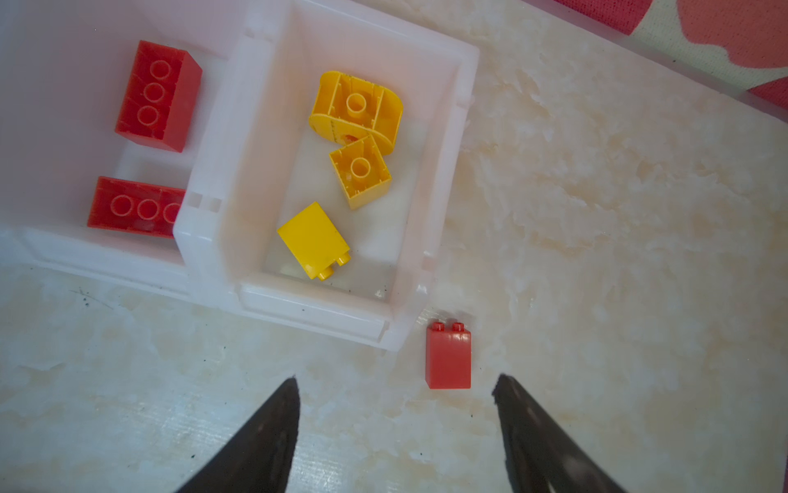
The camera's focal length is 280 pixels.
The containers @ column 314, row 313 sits 93 mm from the gripper's fingertips.
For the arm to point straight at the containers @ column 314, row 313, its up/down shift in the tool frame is 31 mm down.
